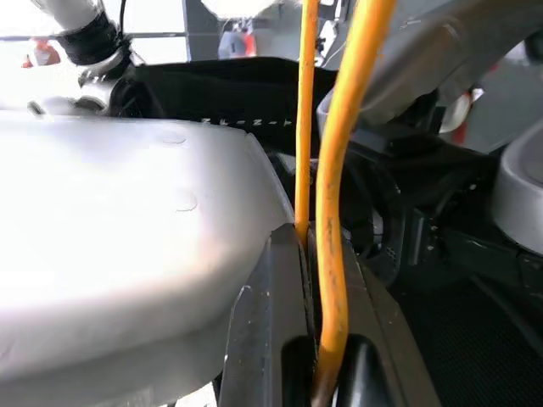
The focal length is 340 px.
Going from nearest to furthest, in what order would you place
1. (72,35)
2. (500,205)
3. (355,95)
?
(355,95), (500,205), (72,35)

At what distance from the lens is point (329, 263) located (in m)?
0.065

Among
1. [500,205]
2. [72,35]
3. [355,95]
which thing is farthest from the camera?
[72,35]

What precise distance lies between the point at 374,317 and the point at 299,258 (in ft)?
0.067

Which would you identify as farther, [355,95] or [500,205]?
[500,205]

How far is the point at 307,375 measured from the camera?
0.202ft

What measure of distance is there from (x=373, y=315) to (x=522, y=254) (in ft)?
0.589

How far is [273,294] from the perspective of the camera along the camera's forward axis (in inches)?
2.57

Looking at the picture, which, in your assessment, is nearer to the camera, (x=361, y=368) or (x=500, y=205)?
(x=361, y=368)

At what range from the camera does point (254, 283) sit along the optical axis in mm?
70

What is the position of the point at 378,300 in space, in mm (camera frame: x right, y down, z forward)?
(22, 19, 66)

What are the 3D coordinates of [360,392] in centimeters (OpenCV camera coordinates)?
(1.6, 3.3, 5.9)

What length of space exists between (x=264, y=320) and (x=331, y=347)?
0.013 meters

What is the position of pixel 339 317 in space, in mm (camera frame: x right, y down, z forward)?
(13, 20, 60)

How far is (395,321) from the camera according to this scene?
0.205 ft

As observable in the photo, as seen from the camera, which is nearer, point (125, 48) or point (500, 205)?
point (500, 205)

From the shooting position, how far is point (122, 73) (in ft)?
1.187

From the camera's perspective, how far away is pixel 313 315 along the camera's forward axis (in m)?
0.065

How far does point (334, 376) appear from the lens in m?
0.060

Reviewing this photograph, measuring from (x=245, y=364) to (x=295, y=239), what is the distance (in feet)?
0.105

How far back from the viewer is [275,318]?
0.060m

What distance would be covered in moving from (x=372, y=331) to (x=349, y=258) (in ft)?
0.060
